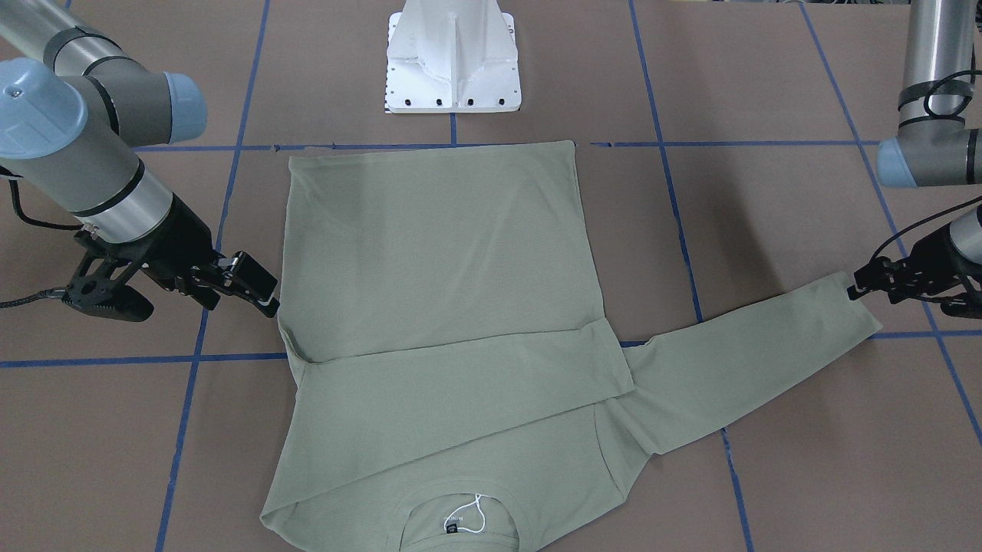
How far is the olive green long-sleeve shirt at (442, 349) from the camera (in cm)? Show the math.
Real size: about 49.1 cm
Endpoints: (283, 349), (601, 349)
Size in pixels = 601 - 283 = 318 px
Focal length: about 530 px
Distance from the camera = focal length * real size / size in pixels = 530 * 49.1 / 318 = 81.8 cm
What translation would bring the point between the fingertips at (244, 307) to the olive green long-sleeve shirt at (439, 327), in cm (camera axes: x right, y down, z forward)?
22.0, 4.3, 19.4
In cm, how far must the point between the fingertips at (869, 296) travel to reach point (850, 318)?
4.7
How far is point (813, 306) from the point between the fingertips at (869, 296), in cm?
8.1
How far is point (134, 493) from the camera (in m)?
0.726
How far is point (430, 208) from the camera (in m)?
0.932
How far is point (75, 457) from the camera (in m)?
0.750
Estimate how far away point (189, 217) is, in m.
0.528
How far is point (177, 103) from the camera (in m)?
0.574
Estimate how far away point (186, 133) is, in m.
0.599
